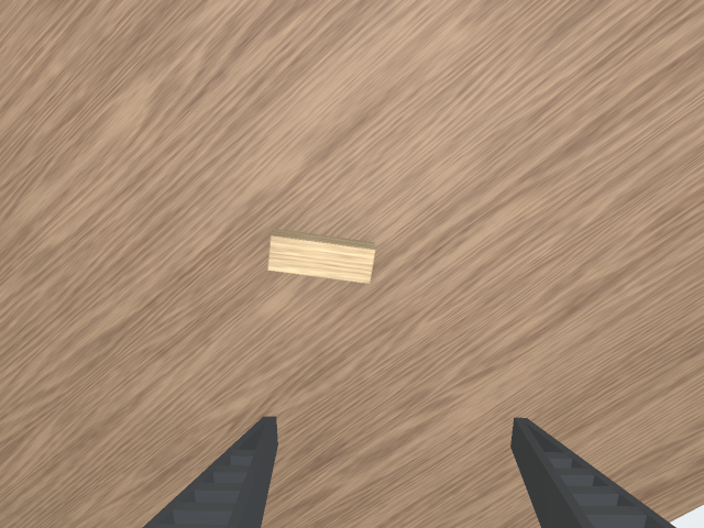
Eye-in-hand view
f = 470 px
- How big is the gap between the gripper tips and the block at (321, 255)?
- 286 mm
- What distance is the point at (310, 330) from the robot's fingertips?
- 335 mm
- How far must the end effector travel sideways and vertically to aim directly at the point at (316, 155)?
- 49 mm left, 55 mm up
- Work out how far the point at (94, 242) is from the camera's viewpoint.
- 440 mm
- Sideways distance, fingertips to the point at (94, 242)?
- 258 mm left
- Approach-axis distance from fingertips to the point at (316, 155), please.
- 302 mm
